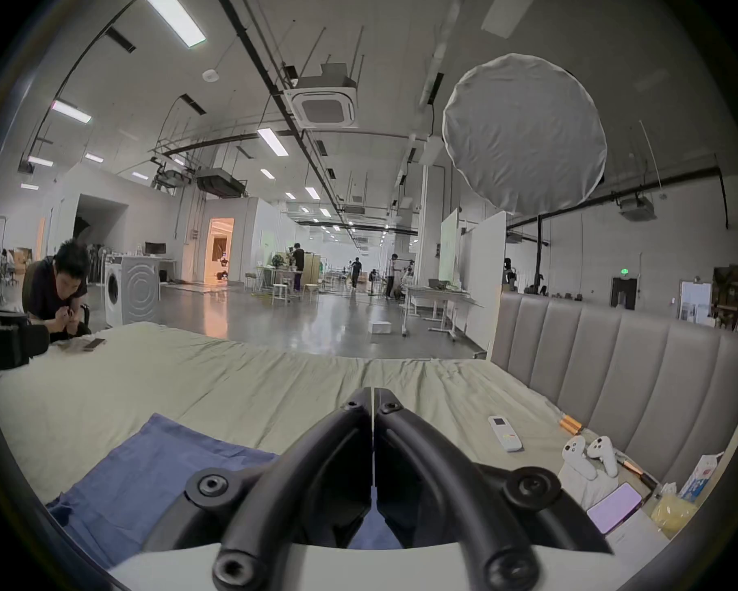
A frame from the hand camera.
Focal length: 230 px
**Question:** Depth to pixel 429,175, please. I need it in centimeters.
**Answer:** Approx. 566.7 centimeters

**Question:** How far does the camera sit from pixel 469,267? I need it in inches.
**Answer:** Approx. 137.7 inches

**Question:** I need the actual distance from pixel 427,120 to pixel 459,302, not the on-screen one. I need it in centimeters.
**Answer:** Approx. 368.4 centimeters

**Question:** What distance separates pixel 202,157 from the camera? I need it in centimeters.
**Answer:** Approx. 515.5 centimeters

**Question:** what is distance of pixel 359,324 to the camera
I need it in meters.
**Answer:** Approx. 3.854 meters

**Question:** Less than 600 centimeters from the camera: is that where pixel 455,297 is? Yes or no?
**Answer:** Yes

